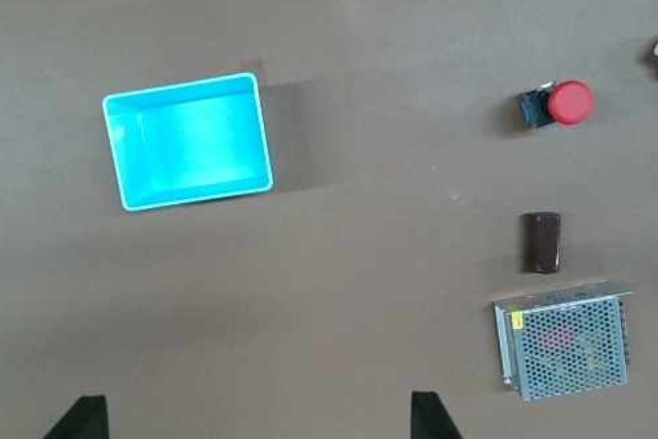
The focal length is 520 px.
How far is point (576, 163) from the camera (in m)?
0.536
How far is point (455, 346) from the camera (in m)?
0.568
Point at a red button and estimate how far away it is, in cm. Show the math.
Pixel: (572, 98)
Endpoints: (548, 102), (593, 102)
Apparent size = 593 − 548 = 45 px
True size ≈ 4.0 cm
Depth = focal length × true size / apparent size = 520 × 4.0 / 45 = 46.2 cm
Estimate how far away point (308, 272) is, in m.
0.560
